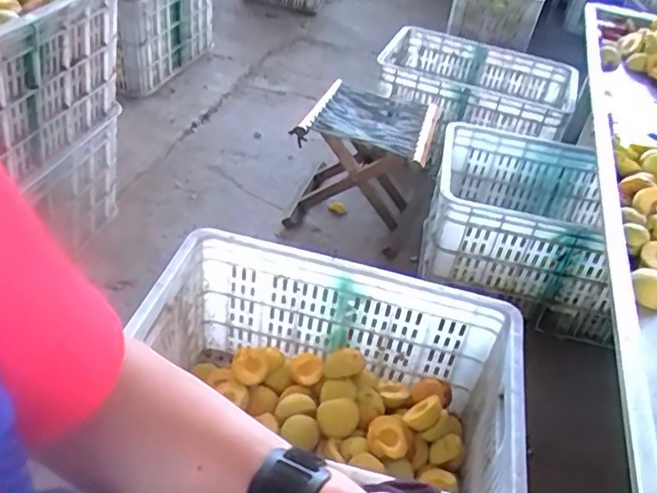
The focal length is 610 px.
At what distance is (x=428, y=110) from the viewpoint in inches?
58.59

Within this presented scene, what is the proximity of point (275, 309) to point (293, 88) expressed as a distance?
1218mm

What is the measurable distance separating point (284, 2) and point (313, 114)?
60.33 inches

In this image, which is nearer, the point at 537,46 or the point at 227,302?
the point at 227,302

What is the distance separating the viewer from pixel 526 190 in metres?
1.487

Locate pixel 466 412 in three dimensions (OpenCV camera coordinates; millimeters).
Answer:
(231, 277, 1020)

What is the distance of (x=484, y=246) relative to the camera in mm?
1223

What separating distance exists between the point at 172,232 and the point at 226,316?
40.6 cm

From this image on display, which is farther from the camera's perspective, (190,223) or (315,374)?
(190,223)

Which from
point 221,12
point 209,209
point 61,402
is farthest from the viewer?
point 221,12

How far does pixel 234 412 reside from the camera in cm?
37.3

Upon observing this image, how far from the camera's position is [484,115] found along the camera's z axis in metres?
1.629

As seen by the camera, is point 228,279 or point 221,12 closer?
point 228,279

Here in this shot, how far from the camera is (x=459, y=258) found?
1.246m

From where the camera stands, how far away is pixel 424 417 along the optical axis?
3.224ft

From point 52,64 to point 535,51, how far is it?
1.363 meters

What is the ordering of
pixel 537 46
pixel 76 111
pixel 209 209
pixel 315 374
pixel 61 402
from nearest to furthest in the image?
pixel 61 402, pixel 315 374, pixel 76 111, pixel 209 209, pixel 537 46

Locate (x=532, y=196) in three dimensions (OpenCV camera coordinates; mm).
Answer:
(499, -123, 1495)

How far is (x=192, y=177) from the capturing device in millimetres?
1627

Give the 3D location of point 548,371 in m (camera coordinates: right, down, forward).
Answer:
(0.428, 0.244, 1.187)

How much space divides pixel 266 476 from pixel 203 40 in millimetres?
2013

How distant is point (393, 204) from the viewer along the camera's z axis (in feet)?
4.989

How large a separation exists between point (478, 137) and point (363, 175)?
29.1cm
